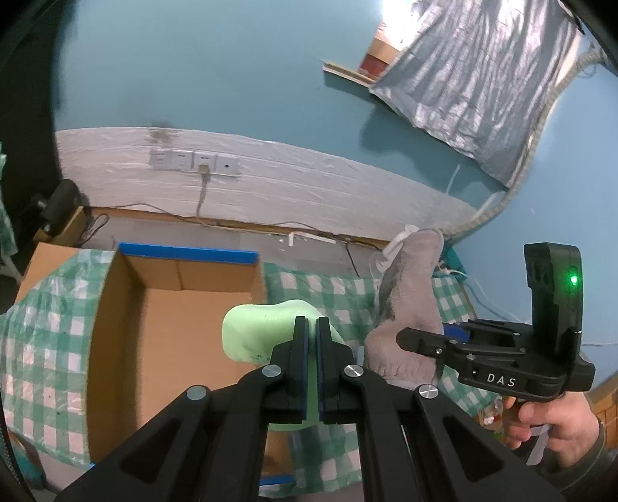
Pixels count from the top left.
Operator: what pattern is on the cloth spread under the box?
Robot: It has a green and white checked pattern.
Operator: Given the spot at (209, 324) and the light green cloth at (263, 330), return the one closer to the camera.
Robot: The light green cloth at (263, 330).
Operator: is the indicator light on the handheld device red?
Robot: No, the light is green.
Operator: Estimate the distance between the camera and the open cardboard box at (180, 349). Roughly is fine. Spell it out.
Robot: Thirty-two centimetres.
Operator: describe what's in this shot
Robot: A dark gripper points at a light green item by an open cardboard box on a checked cloth, with a grey fabric item nearby and a hand holding a black device marked DAS on the right.
